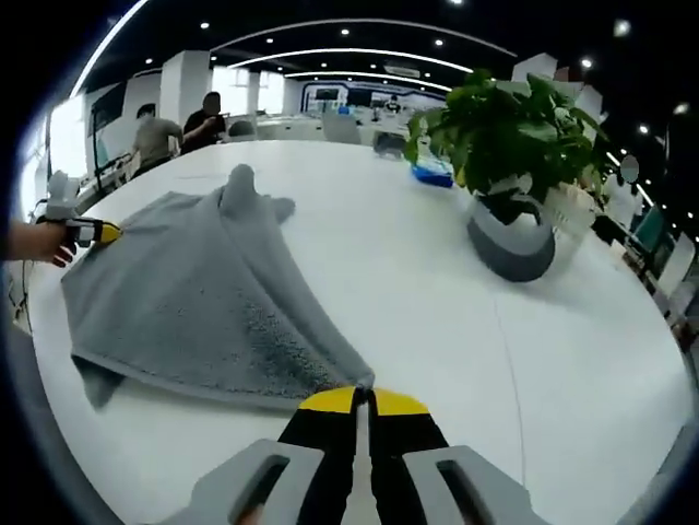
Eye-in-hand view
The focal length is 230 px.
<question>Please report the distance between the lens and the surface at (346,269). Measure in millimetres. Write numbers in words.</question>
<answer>two hundred twenty-one millimetres</answer>
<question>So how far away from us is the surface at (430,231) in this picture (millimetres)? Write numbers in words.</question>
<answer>three hundred nine millimetres</answer>
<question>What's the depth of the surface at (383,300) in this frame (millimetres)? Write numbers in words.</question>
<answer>one hundred ninety-five millimetres</answer>
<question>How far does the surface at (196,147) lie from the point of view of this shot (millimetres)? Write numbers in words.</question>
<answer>one thousand six hundred millimetres</answer>
